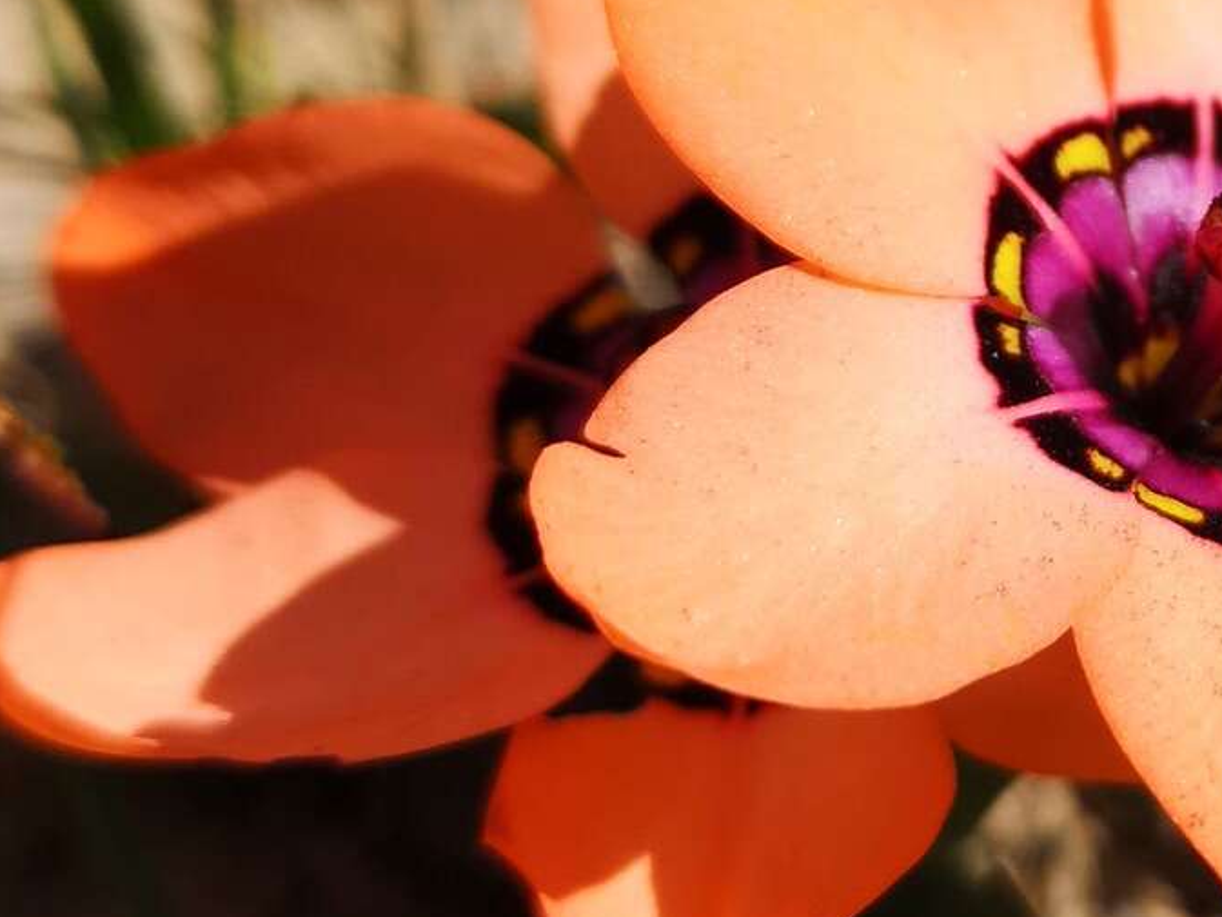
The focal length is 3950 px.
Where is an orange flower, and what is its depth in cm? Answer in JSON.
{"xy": [418, 547], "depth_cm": 13.1}
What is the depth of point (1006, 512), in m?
0.121
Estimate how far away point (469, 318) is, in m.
0.138
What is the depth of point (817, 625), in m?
0.116
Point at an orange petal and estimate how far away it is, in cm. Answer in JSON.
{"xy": [269, 629], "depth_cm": 12.8}
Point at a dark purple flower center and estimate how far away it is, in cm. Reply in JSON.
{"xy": [574, 394], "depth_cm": 13.7}
